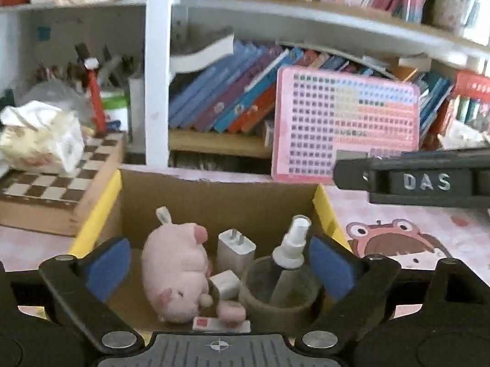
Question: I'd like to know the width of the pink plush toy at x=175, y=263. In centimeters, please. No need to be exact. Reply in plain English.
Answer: I'd say 7 centimeters.

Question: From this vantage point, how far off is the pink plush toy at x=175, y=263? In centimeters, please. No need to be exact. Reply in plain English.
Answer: 33 centimeters, roughly.

